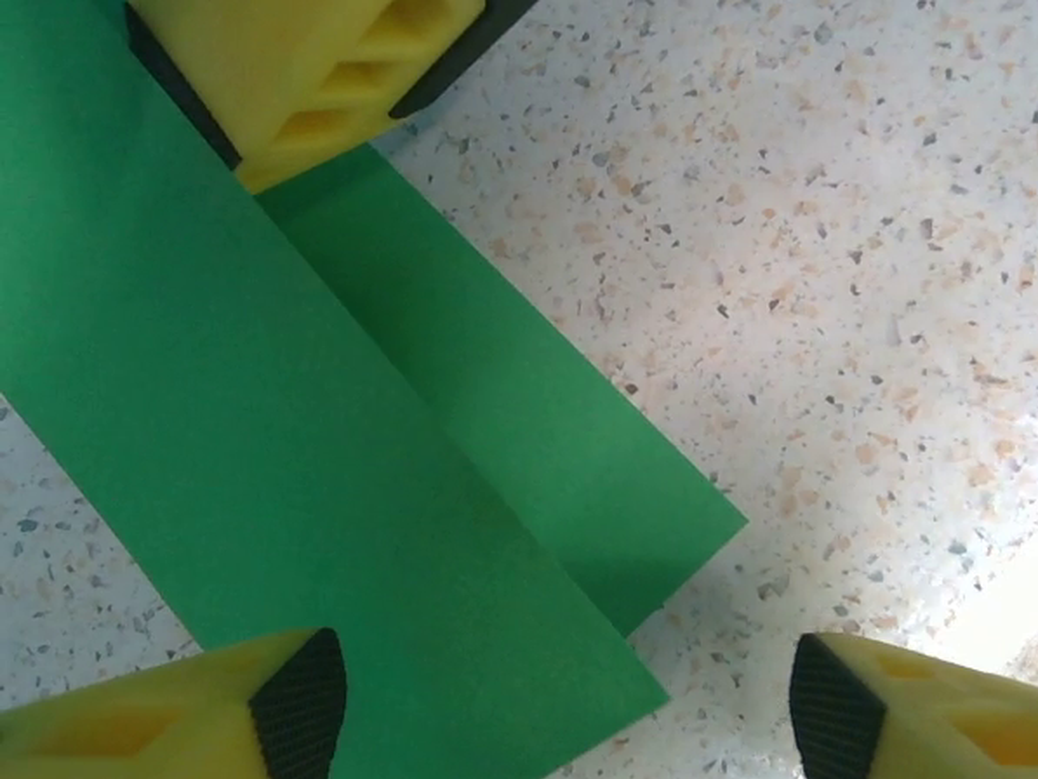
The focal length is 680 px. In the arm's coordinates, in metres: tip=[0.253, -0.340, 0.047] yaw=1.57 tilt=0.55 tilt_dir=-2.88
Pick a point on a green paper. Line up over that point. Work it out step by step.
Green paper: pixel (609, 496)
Spot straight below the gripper: (596, 608)
Error right in the picture ~ 0.002 m
Error up in the picture ~ 0.022 m
Picture right, in the arm's axes = (cos(yaw), sin(yaw)) = (cos(1.57), sin(1.57)) = (0.001, 1.000)
Picture up, in the arm's axes = (-sin(yaw), cos(yaw)) = (-1.000, 0.001)
Move = error right * picture right + error up * picture up = 0.002 * (0.001, 1.000) + 0.022 * (-1.000, 0.001) = (-0.022, 0.002) m
New position = tip + move = (0.253, -0.340) + (-0.022, 0.002) = (0.231, -0.338) m
Length of the move = sqrt((-0.022)**2 + 0.002**2) = 0.022 m
Lined up to begin with (within 0.02 m)? 0.022 >= 0.02, so no
